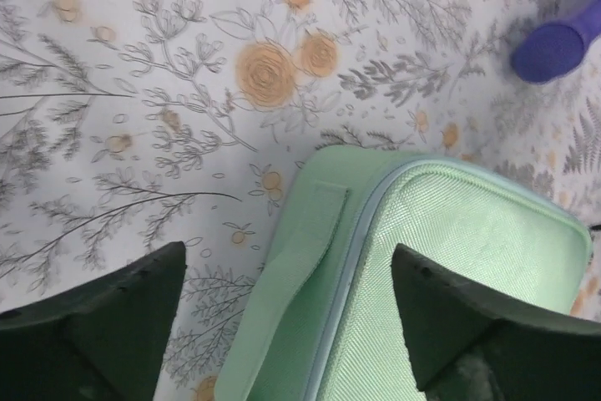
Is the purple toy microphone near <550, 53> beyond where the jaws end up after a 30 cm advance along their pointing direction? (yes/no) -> no
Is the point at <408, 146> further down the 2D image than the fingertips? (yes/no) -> no
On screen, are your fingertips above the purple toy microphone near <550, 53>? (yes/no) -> no
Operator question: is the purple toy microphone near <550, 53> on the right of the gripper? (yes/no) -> yes
